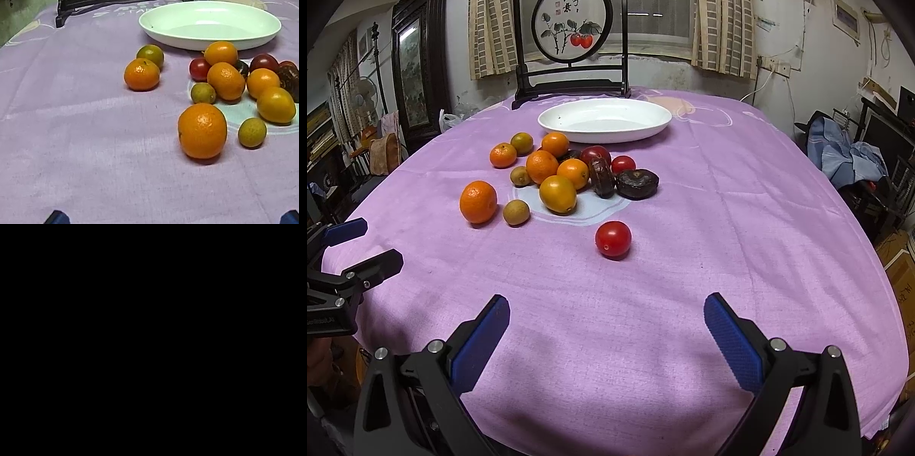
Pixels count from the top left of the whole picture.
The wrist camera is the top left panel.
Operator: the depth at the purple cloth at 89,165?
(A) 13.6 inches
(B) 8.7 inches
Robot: B
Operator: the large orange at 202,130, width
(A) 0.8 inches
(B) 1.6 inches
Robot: B
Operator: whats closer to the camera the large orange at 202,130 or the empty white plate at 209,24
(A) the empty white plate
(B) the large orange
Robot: B
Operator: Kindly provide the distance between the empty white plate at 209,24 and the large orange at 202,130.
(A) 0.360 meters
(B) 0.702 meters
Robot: A
